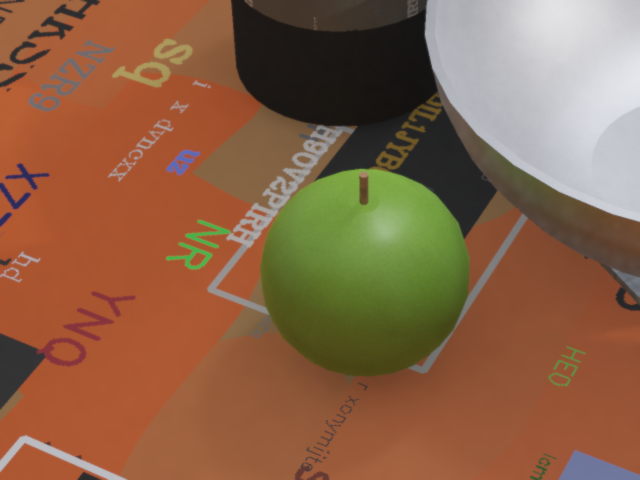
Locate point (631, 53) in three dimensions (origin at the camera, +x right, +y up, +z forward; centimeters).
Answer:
(10.6, 6.3, 58.8)

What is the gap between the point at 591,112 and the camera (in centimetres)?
57.4

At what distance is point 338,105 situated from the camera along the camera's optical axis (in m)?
0.57

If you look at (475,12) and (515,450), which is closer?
(515,450)

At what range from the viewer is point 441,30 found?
0.53 m

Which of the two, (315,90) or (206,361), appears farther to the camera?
(315,90)

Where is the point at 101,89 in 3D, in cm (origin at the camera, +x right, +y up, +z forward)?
(-7.6, 5.2, 60.3)

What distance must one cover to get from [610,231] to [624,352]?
57 millimetres

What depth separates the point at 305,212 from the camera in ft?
1.57

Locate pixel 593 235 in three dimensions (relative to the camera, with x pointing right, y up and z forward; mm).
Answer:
(75, 1, 472)

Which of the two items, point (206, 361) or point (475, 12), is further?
point (475, 12)

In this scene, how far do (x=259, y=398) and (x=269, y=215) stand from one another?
0.08m

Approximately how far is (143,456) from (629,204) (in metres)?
0.17

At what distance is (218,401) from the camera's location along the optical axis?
0.50 metres

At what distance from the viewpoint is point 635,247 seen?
46.6cm

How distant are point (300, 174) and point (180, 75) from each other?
2.67 inches

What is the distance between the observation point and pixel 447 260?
0.48 metres

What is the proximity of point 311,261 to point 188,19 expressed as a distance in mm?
186

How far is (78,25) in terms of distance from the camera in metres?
0.63

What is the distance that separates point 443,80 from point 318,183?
0.158 feet

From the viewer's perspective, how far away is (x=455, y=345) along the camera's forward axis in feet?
1.68
